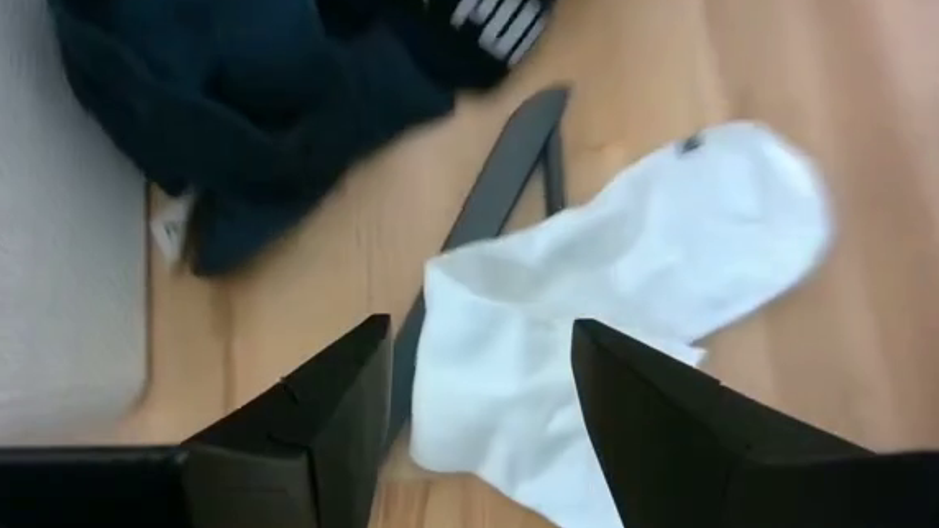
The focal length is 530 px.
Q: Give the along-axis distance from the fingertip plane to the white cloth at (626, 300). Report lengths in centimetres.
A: 10.7 centimetres more.
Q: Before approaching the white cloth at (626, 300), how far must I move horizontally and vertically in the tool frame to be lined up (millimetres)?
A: Shift 70 millimetres right and 43 millimetres down.
